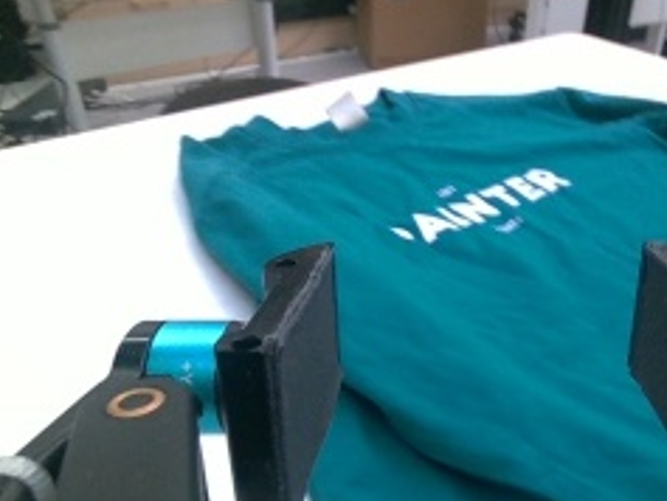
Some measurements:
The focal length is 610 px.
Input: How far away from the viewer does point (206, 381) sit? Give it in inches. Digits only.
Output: 3.3
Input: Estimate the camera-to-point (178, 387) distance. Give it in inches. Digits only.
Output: 3.0
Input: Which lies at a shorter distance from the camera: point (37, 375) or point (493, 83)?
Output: point (37, 375)
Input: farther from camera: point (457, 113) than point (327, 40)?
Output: No
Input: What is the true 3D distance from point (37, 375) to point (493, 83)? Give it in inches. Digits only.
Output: 17.4
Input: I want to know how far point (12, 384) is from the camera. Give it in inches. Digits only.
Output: 10.5
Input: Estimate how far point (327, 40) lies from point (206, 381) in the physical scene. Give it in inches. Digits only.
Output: 113.7
